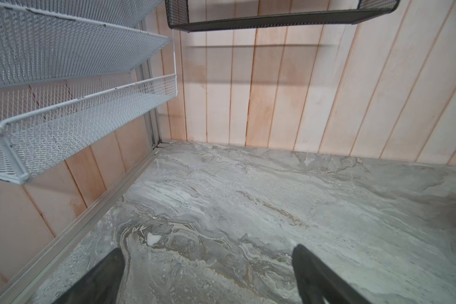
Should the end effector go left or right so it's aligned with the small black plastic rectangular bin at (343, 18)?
The small black plastic rectangular bin at (343, 18)? right.
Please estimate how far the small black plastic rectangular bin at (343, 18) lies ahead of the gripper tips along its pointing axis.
About 28.4cm along the axis.
